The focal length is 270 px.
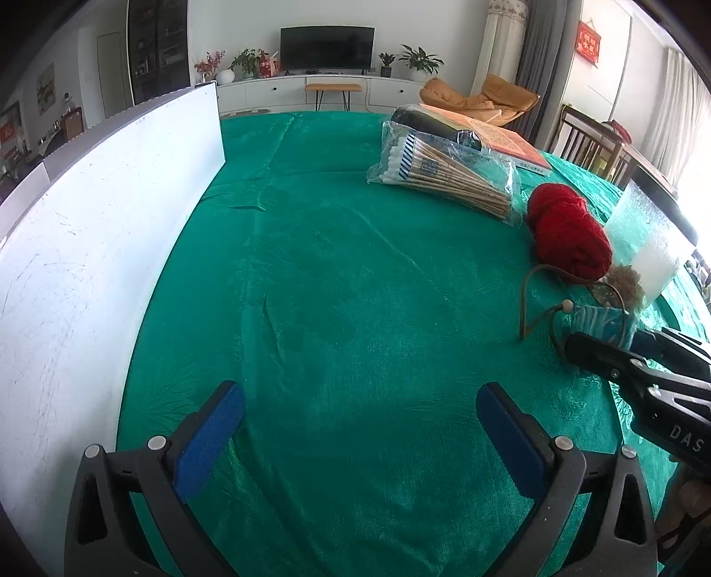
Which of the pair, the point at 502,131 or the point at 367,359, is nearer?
the point at 367,359

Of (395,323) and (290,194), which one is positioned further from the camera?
(290,194)

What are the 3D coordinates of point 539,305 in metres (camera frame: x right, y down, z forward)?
(0.124, 0.000, 0.159)

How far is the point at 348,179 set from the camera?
0.232 meters

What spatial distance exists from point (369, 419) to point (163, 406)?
9.9 centimetres

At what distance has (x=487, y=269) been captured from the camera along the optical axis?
0.175m

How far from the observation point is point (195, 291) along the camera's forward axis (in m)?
0.144

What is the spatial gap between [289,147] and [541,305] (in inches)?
12.04

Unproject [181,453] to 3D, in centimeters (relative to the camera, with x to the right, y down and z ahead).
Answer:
(-5.2, 4.3, 5.8)

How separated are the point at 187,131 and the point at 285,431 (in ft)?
0.749

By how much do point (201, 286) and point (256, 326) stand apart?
50 millimetres

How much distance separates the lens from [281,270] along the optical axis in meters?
0.159

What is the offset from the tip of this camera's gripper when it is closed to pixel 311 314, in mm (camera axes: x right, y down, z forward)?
(-25, -30, 11)

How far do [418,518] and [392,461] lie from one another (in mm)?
29

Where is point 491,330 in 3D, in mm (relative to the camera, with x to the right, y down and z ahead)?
(76, 15, 144)

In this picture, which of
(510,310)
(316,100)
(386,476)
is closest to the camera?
(386,476)

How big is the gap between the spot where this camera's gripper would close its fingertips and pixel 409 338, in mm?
32

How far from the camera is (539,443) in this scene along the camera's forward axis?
62 mm

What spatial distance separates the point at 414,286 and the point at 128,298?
0.169m

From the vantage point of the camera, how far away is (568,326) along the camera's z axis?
151mm

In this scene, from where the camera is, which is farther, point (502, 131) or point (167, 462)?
point (502, 131)

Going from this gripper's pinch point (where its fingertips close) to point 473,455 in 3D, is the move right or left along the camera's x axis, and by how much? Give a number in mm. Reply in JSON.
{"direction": "right", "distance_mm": 52}

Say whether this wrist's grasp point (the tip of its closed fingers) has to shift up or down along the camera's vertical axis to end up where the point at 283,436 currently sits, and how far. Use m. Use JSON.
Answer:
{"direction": "down", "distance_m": 0.020}

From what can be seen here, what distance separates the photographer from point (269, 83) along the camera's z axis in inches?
72.65

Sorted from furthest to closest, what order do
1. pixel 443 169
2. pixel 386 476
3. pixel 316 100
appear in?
pixel 316 100 > pixel 443 169 > pixel 386 476

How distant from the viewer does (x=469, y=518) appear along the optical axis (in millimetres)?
83

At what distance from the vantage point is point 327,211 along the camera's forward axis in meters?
0.199
